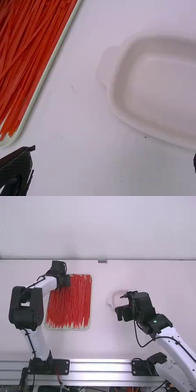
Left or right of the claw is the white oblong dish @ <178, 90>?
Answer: The white oblong dish @ <178, 90> is positioned to the gripper's right.
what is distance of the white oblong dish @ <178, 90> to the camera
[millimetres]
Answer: The distance from the camera to the white oblong dish @ <178, 90> is 257 mm.
